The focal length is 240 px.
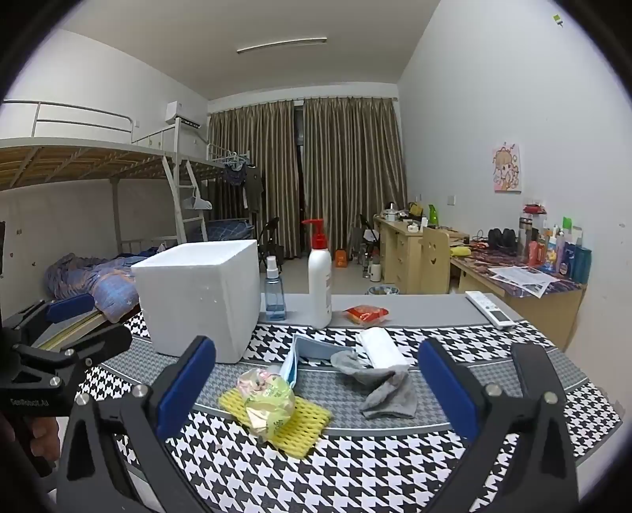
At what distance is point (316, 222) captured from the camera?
1.361ft

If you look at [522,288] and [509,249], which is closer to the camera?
[522,288]

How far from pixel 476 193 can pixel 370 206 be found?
227.3cm

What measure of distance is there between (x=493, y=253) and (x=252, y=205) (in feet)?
10.99

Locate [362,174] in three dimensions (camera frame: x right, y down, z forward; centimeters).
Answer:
(72.5, -150.8, 361.6)

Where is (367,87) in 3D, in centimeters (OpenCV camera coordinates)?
(85.7, -306.7, 319.5)

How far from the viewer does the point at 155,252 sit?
1.72 metres

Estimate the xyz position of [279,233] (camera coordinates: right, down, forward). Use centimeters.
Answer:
(-61.5, -58.0, 397.0)

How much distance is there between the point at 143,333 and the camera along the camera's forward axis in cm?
39.6

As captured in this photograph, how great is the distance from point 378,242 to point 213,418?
3.13 meters

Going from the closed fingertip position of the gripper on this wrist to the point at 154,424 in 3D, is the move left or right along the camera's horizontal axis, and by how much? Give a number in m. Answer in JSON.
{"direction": "left", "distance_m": 0.052}

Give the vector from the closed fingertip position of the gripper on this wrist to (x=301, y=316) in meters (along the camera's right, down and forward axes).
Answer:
(-0.031, 0.062, 0.367)

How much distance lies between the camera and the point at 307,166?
3.63 m

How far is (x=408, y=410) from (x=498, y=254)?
1.16 meters

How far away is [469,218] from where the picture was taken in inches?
66.12

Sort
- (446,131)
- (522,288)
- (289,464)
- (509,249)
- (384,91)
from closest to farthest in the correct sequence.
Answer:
(289,464)
(522,288)
(509,249)
(446,131)
(384,91)

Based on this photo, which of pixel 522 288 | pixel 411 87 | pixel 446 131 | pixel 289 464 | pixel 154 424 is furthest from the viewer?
pixel 411 87

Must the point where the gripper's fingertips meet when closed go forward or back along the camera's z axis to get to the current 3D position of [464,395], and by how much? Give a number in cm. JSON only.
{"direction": "back", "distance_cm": 6.6}

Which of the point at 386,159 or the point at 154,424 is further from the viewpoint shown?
the point at 386,159

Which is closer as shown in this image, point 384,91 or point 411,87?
point 411,87

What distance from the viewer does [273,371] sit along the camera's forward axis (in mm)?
307

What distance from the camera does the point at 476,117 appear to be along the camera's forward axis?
1.27m

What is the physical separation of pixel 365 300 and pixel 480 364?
0.31 m

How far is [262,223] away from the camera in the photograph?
3.93 m

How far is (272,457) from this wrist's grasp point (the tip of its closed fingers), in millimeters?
168

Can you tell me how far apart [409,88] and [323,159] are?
1811 mm

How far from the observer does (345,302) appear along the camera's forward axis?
55.4cm
